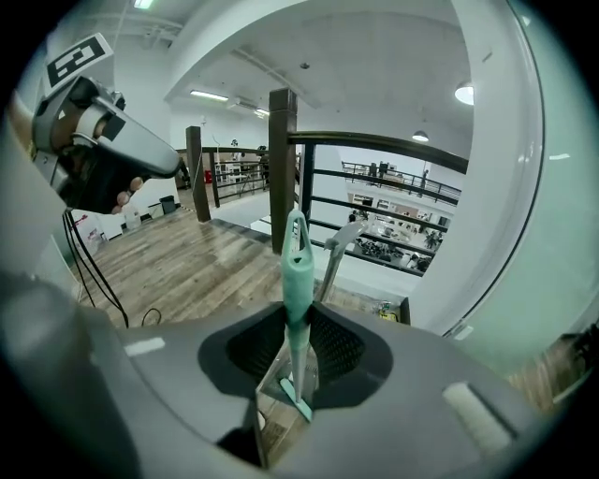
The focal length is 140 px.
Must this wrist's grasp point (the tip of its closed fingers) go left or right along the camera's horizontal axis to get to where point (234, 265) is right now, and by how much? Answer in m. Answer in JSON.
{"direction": "left", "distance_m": 0.553}

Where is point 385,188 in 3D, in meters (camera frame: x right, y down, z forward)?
(3.376, -1.831, 5.045)

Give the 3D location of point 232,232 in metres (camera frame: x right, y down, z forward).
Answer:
(-0.818, -0.020, 1.599)

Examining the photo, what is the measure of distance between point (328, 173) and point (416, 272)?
0.907 metres

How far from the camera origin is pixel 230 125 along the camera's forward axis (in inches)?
166.53

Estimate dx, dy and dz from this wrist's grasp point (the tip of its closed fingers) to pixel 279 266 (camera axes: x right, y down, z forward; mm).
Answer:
(-171, 213, 1042)

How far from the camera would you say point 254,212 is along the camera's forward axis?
2.635 m

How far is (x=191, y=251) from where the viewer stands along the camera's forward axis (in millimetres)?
1221

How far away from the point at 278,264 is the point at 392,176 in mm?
5779

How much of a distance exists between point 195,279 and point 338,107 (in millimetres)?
5825

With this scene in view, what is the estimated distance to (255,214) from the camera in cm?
267.3

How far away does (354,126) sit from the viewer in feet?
13.201

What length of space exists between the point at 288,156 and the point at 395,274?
1.116 meters

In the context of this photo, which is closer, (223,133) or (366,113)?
(366,113)

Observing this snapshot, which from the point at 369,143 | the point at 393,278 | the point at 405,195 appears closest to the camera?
the point at 369,143

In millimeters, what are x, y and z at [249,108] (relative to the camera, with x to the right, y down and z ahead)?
(-1851, -4544, 3916)

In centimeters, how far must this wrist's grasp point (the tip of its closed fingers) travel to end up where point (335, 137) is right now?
86.1

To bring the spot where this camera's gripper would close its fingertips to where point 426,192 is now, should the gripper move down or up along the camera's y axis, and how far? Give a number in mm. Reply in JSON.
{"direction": "up", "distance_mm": 287}

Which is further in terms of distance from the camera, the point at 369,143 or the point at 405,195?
the point at 405,195

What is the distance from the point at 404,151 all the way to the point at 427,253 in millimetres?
632

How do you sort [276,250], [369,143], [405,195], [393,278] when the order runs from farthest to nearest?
[405,195]
[276,250]
[393,278]
[369,143]

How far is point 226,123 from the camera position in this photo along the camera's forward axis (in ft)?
13.300

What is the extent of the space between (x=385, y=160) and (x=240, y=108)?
18.954 ft

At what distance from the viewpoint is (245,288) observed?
0.921 m

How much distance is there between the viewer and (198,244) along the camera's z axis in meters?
1.328

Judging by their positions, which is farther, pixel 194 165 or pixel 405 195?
pixel 405 195

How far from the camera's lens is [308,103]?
397.0cm
